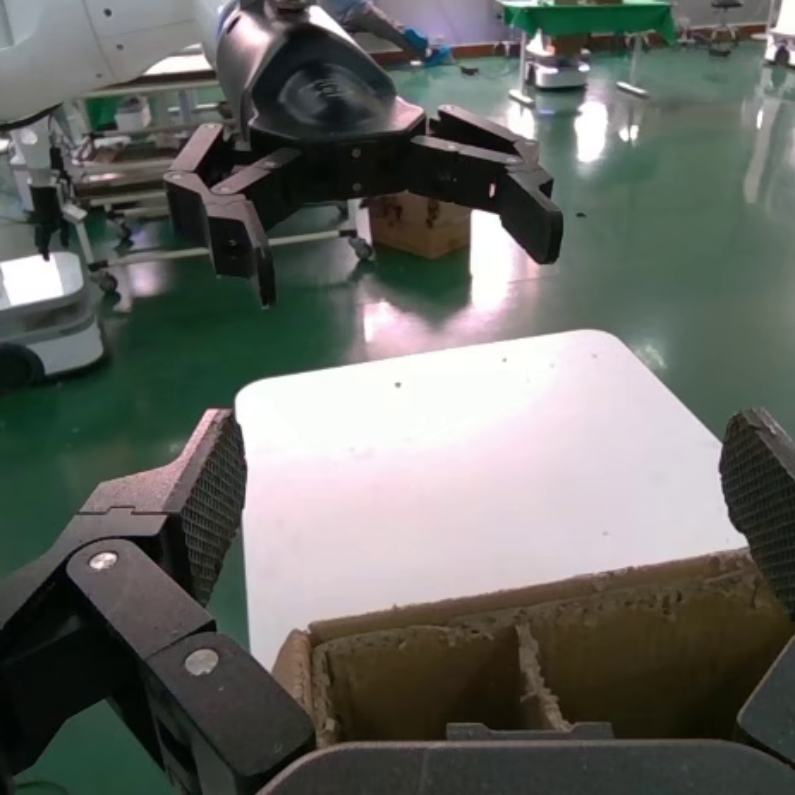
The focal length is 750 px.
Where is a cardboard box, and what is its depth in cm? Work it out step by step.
Position in the image: (421, 227)
Opposite edges: (370, 213), (470, 239)
Size in pixels = sqrt((470 - 370)^2 + (239 - 213)^2) = 103 px
Actual size ≈ 43.3 cm
Distance from the camera = focal length * actual size / size in pixels = 750 * 43.3 / 103 = 315.3 cm
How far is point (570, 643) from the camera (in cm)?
38.9
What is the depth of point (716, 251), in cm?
313.3
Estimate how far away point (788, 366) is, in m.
2.388
